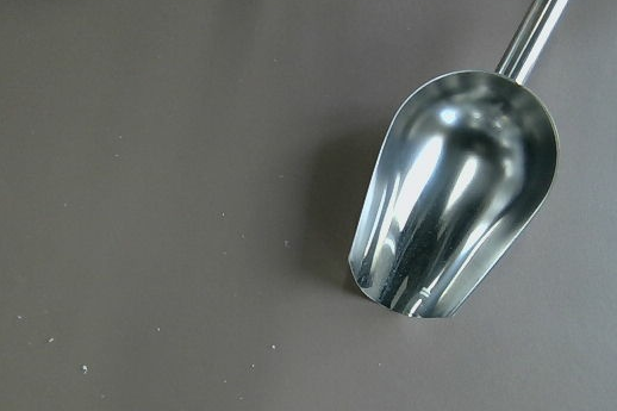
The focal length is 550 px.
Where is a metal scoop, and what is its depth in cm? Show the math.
Position in the image: (466, 166)
Edge pixels: (412, 94), (557, 149)
Size in pixels = √((557 − 412)² + (149 − 94)²) = 155 px
Real size ≈ 8.6 cm
Distance from the camera = focal length × real size ÷ size in pixels = 550 × 8.6 ÷ 155 = 30.5 cm
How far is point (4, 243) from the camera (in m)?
0.34
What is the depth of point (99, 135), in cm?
35.0
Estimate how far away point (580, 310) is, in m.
0.34
